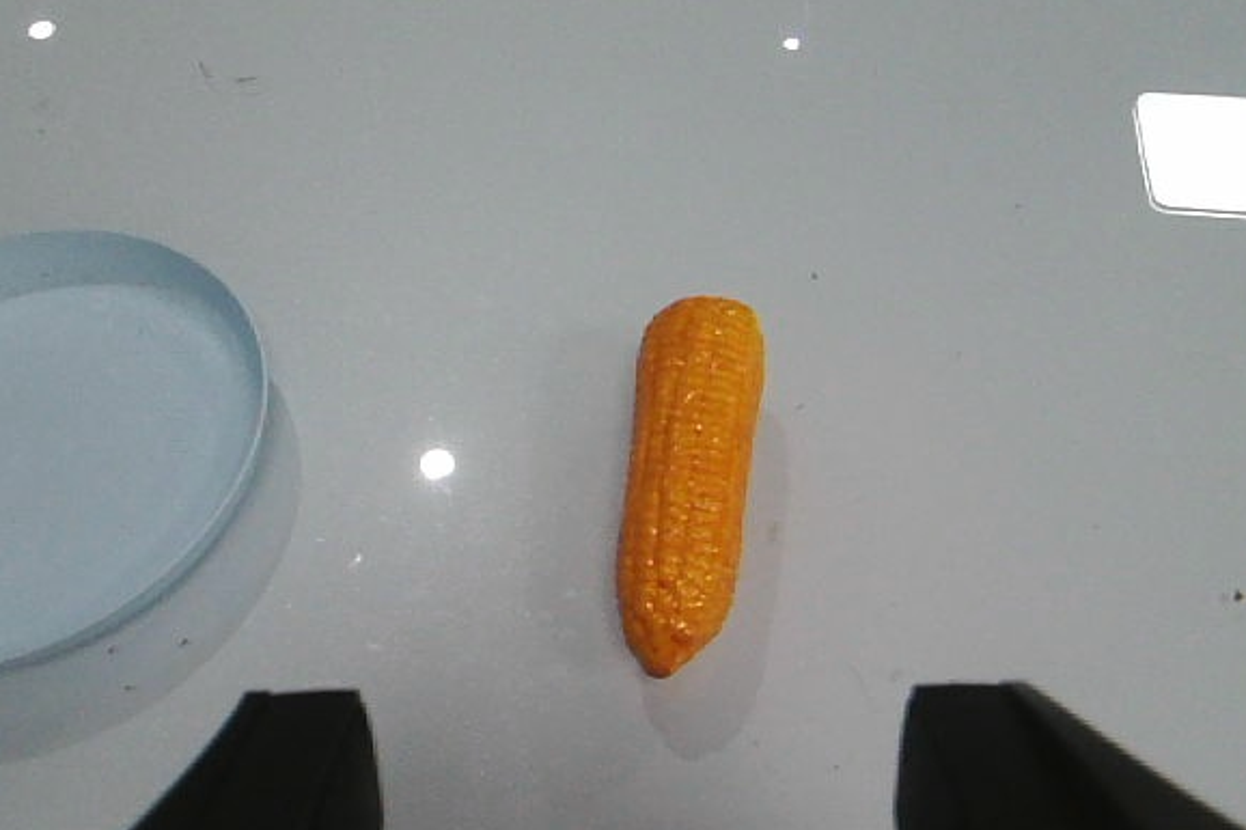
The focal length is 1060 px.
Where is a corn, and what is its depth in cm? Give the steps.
Pixel: (701, 346)
Edge pixels: (670, 673), (707, 297)
Apparent size = √((707 - 670)² + (673 - 297)²) = 378 px
Real size ≈ 12.9 cm
Depth = focal length × real size / apparent size = 1060 × 12.9 / 378 = 36.2 cm
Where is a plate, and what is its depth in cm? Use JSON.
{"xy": [98, 382], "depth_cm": 40.6}
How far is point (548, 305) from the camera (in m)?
0.421
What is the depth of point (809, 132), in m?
0.467
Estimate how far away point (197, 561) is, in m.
0.367
